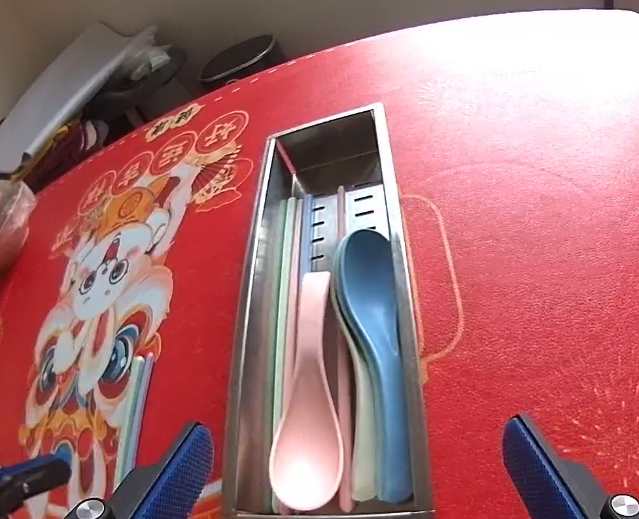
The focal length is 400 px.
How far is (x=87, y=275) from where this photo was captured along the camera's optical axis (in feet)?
1.304

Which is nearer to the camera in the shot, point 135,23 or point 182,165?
point 182,165

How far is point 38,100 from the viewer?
34.27 inches

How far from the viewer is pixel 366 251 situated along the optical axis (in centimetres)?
22.9

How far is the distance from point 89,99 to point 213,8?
0.464m

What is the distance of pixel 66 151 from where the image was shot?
80.0 cm

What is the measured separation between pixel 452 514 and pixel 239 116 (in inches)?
18.02

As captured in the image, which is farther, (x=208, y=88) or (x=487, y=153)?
(x=208, y=88)

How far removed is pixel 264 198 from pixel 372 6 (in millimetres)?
1061

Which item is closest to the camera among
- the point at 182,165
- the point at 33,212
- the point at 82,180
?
the point at 182,165

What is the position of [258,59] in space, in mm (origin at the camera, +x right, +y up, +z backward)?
(-169, 539, -985)

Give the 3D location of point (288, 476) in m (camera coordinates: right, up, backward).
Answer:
(-0.017, -0.103, -0.173)

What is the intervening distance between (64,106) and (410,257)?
39.22 inches

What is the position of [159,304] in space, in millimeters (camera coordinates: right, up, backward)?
(-133, -34, -317)

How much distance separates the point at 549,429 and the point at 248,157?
1.149 feet

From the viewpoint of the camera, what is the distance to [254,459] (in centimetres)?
18.3

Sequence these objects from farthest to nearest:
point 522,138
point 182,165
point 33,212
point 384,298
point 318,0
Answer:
point 318,0 → point 33,212 → point 182,165 → point 522,138 → point 384,298

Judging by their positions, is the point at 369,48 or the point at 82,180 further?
the point at 82,180

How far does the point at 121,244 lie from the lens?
1.319 feet

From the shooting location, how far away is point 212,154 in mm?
432

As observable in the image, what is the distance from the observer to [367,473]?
16.7 cm

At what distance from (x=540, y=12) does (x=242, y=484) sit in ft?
2.021

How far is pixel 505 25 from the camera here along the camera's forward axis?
0.414 m
